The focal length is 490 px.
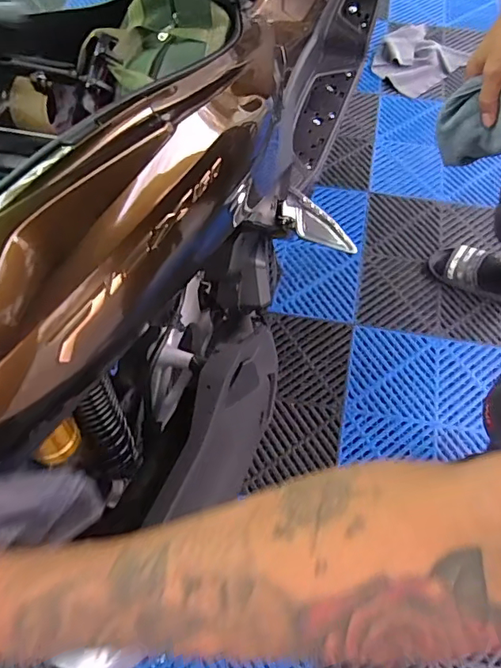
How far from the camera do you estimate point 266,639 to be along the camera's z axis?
244 mm

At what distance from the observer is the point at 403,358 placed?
3.753 ft

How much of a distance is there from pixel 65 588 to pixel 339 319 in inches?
39.27

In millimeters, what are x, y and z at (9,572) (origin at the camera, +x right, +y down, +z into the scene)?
(-110, 108, 268)

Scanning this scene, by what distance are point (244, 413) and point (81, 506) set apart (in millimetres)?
401

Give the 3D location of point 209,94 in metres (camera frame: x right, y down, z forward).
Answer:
(-0.042, -0.257, 0.496)

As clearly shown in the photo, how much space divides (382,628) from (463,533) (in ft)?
0.167

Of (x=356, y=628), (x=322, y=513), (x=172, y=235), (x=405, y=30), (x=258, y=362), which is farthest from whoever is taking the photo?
(x=405, y=30)

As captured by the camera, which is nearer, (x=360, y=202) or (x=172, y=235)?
(x=172, y=235)

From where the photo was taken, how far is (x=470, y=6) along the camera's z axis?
1625 millimetres

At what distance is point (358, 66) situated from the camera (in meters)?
1.119

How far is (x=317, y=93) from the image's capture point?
3.608ft

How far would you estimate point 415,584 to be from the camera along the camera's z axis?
22.0 centimetres

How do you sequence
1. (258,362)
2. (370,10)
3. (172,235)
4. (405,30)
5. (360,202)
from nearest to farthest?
(172,235) < (258,362) < (370,10) < (360,202) < (405,30)

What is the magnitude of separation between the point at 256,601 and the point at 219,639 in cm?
2.5

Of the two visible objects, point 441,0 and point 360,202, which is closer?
point 360,202

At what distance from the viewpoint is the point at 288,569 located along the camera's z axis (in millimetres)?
239

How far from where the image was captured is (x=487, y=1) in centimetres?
163.5

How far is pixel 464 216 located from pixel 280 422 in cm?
73.7

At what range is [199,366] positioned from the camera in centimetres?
75.1

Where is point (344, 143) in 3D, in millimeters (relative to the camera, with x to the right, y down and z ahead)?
(292, -583, 1396)

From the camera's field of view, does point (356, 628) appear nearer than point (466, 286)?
Yes

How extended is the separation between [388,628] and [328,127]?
1.014 meters
